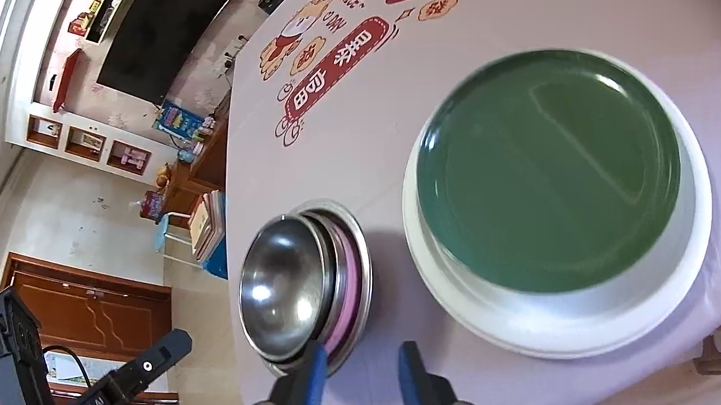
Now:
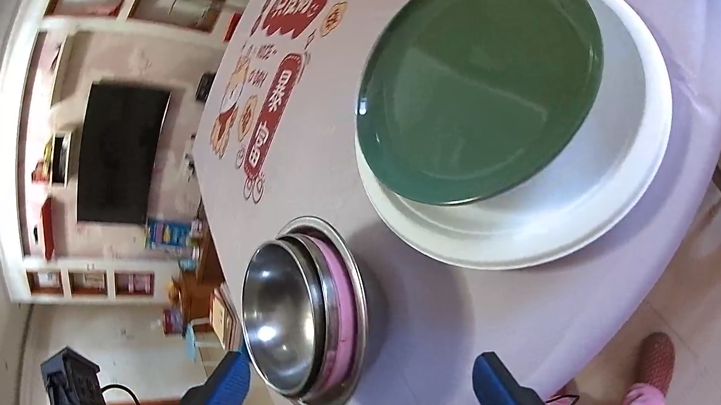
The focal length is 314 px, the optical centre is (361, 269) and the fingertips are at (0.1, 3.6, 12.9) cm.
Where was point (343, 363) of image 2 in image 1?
[329, 349]
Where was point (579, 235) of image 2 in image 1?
[560, 349]
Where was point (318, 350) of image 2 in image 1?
[313, 334]
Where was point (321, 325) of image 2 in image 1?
[323, 312]
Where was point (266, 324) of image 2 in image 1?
[263, 285]
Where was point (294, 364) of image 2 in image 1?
[279, 331]
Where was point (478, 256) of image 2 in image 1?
[475, 319]
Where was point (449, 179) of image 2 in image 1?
[488, 256]
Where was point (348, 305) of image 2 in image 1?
[351, 303]
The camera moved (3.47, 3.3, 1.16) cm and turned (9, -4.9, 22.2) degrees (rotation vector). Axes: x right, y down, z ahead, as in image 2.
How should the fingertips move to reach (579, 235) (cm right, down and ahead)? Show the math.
In image 1: (560, 349)
Lens distortion: too large to triangulate
Estimated depth ≈ 11.7 cm
Right of the camera ≈ 10.0 cm
Down from the camera ≈ -1.5 cm
From the fingertips = (right, down, depth) - fingertips = (10.0, -1.5, 11.7) - (0.1, 3.6, 12.9) = (9.9, -5.1, -1.2) cm
Between the fingers? no
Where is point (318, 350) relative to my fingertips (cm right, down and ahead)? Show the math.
In image 1: (313, 334)
Lens distortion: small
With the camera's turn undone = (313, 334) rotated by (-9, 4.9, -22.2) degrees = (377, 395)
Shift in x = 377 - 318 = 59 px
Pixels from centre = 377 - 361 = 16 px
Depth = (focal length · move right - pixels from centre · move ahead) / shift = (314 · 3.47 - 16 · 1.16) / 59 = (1089.58 - 18.56) / 59 = 1071.02 / 59 = 18.2 cm
Right of the camera ≈ -2.6 cm
Down from the camera ≈ 4.9 cm
From the fingertips = (right, down, depth) - fingertips = (-2.6, 4.9, 18.2) - (0.1, 3.6, 12.9) = (-2.7, 1.3, 5.3) cm
Between the fingers? no
